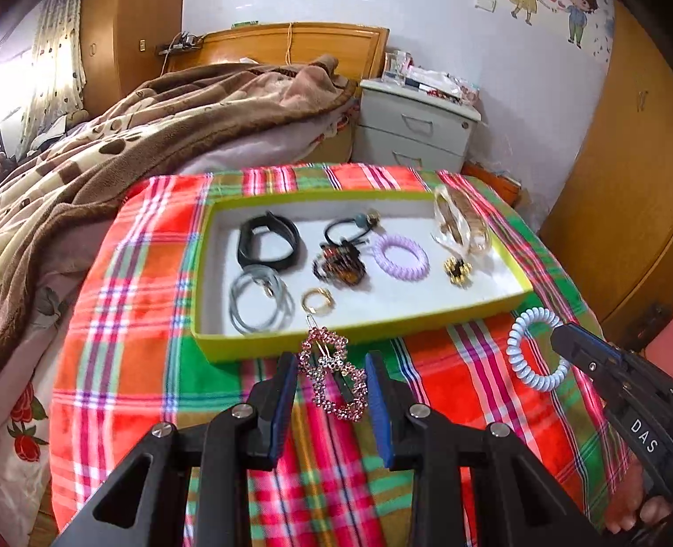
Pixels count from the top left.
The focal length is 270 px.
[request] If I'm looking through this camera, how far away is the black elastic located at <351, 228>? A rough figure will do. Answer in a sentence.
[reply] Along the camera's viewing axis, the black elastic located at <351, 228> is 269 millimetres out.
[request] Please tell me the depth of the spot at <160, 206> as seen from the camera. A rough figure will do. Answer in a sentence.
[reply] The camera is separated from the spot at <160, 206> by 262 millimetres.
[request] I need to know: is the plaid cloth located at <444, 370> nearer the camera than the pink beaded hair clip located at <332, 374> is? Answer yes or no.
[reply] no
[request] Which one's further back, the yellow-green tray located at <289, 339> or the small gold clip located at <457, 270>? Answer in a sentence.
[reply] Looking at the yellow-green tray located at <289, 339> and the small gold clip located at <457, 270>, the one further back is the small gold clip.
